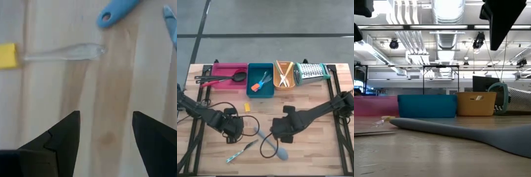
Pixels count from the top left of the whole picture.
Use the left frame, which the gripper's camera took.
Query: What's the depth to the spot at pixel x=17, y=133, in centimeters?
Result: 22.2 centimeters
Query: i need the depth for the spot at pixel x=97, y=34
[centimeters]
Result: 20.0 centimeters
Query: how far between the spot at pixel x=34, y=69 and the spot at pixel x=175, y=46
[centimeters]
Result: 18.1 centimeters
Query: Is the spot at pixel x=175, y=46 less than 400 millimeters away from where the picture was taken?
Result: Yes
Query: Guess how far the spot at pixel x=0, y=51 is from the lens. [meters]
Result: 0.211 meters
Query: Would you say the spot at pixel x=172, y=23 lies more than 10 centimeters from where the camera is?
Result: Yes
